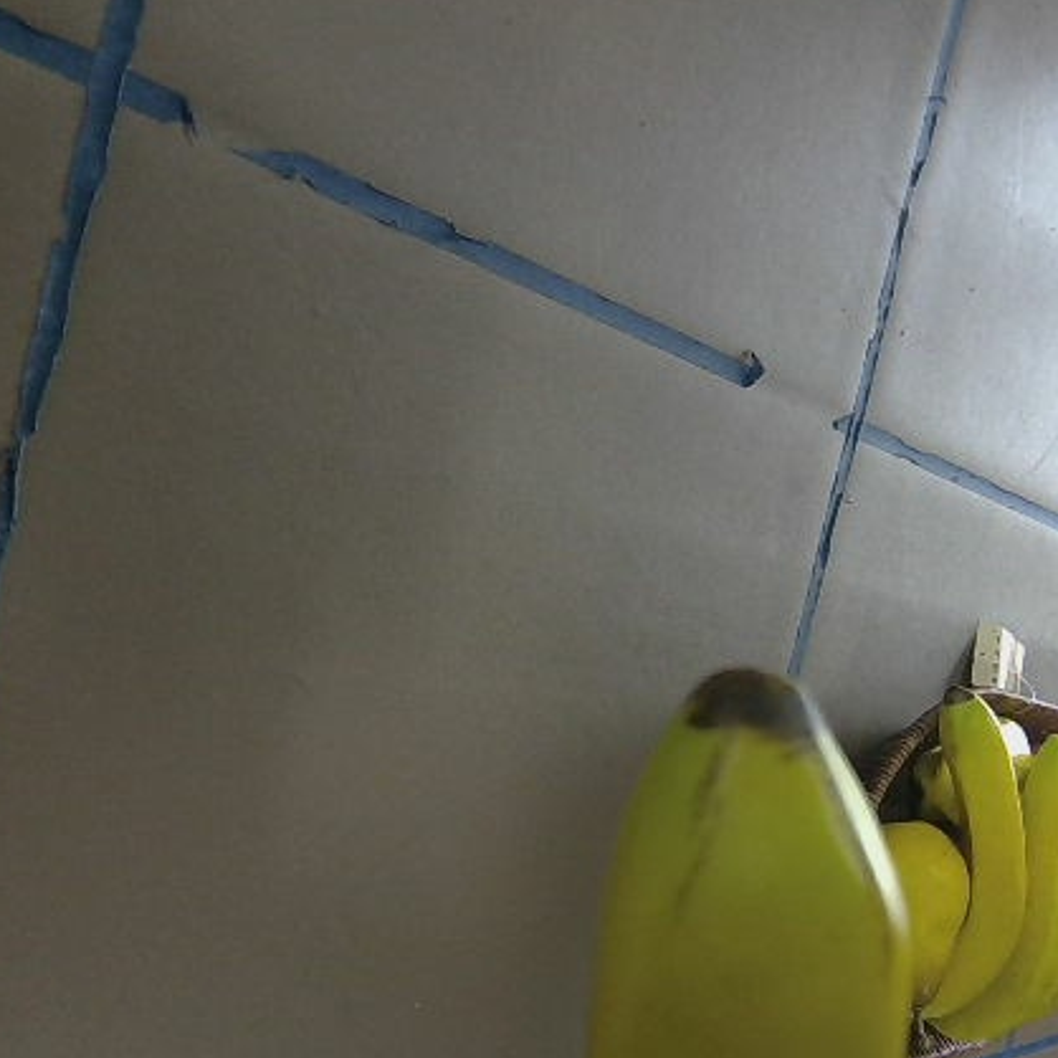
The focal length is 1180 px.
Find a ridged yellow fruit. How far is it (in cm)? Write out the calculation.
Location: (930, 869)
Edges: (920, 821), (945, 968)
Span in the image = √((945 − 920)² + (968 − 821)²) = 149 px
Actual span ≈ 7.8 cm
Depth = focal length × actual span ÷ span in the image = 1180 × 7.8 ÷ 149 = 61.8 cm
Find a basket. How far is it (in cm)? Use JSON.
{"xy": [889, 788], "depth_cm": 64.9}
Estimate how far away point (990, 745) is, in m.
0.61
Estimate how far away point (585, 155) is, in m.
0.45
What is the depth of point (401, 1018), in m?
0.47
